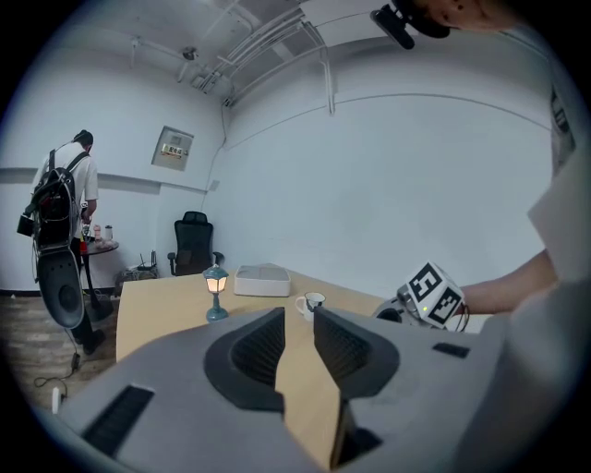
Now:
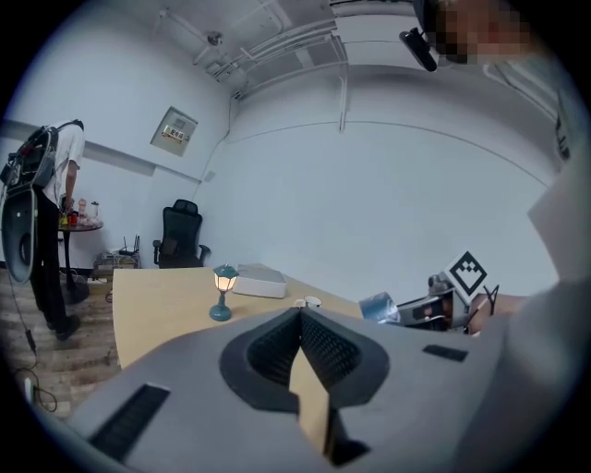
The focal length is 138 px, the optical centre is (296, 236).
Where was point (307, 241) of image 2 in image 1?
[313, 234]
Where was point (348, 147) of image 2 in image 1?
[342, 128]
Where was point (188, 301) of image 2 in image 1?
[189, 305]
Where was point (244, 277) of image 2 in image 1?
[245, 278]
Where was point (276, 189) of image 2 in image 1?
[276, 186]
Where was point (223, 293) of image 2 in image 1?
[215, 295]
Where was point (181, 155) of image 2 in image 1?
[183, 170]
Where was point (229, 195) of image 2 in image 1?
[234, 200]
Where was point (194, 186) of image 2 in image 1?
[201, 196]
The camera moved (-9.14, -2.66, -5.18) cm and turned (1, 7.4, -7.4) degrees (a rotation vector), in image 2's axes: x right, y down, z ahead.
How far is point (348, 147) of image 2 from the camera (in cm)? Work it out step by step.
Match in image 1: (342, 128)
Lens distortion: too large to triangulate
Depth by eye ~ 95.1 cm
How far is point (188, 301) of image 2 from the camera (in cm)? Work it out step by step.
Match in image 1: (189, 305)
Lens distortion: too large to triangulate
Depth by eye ~ 40.9 cm
